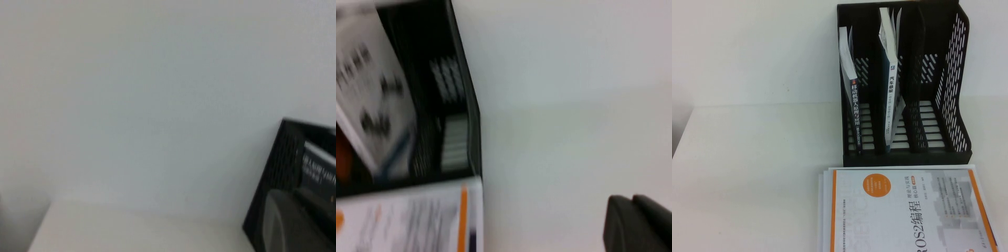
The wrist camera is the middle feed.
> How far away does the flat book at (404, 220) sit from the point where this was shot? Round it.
40 cm from the camera.
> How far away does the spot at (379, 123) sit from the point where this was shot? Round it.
49 cm from the camera.
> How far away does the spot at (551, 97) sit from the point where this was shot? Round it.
66 cm from the camera.
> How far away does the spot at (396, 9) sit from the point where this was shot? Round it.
53 cm from the camera.
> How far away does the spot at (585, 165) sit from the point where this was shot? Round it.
51 cm from the camera.
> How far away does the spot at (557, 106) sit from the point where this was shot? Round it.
64 cm from the camera.
